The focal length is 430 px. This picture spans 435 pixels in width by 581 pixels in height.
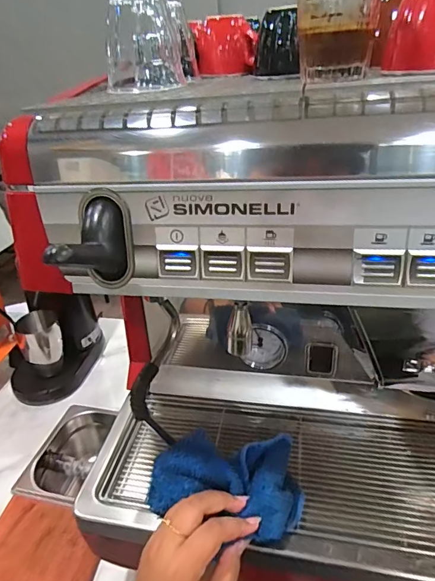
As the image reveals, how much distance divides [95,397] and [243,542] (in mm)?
492

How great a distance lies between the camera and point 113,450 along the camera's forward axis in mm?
468

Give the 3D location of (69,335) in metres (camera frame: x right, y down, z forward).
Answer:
(-0.273, 0.083, 0.787)

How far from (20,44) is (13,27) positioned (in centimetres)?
3.7

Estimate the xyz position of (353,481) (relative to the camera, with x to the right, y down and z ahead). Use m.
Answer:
(0.134, 0.188, 0.437)

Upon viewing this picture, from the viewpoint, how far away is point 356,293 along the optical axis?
0.881 feet

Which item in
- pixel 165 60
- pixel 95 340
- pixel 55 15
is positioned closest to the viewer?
pixel 165 60

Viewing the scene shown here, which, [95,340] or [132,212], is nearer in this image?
[132,212]

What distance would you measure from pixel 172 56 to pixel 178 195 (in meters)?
0.17

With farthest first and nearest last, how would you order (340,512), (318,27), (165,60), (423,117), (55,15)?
(55,15) > (340,512) > (165,60) > (318,27) > (423,117)

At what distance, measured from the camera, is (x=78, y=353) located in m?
0.80

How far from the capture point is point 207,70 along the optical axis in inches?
17.67

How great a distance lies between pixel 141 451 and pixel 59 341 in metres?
0.37

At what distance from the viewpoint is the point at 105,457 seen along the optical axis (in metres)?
0.46

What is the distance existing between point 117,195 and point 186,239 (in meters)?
0.05

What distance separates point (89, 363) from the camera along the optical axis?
823 millimetres

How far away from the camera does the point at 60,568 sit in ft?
1.68

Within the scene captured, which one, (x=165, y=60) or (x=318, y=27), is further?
(x=165, y=60)

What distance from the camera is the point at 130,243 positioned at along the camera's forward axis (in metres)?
0.28

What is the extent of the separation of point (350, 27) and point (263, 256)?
15.4 cm

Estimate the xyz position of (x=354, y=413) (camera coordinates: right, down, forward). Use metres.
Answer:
(0.150, 0.135, 0.485)

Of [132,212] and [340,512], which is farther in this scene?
[340,512]

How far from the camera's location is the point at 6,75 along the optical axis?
95.4 cm
